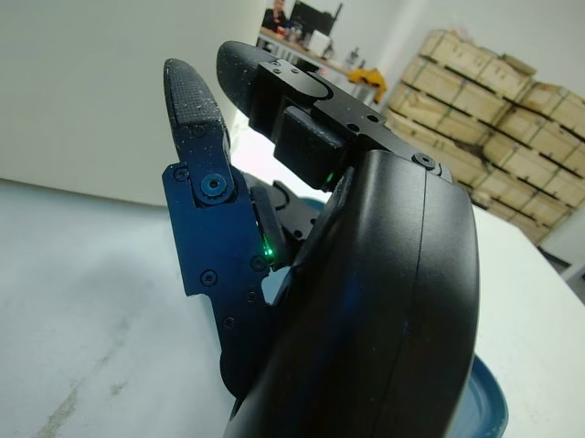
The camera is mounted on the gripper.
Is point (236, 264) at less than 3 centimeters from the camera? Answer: No
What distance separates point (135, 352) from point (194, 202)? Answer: About 11.2 centimeters
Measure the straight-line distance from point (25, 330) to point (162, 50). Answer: About 16.0 centimeters
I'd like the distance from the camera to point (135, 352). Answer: About 14.0 centimeters
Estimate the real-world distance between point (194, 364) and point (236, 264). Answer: About 10.4 centimeters
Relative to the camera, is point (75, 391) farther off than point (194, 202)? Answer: Yes
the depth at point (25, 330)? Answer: About 12.8 centimeters
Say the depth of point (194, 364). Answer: About 14.7 centimeters
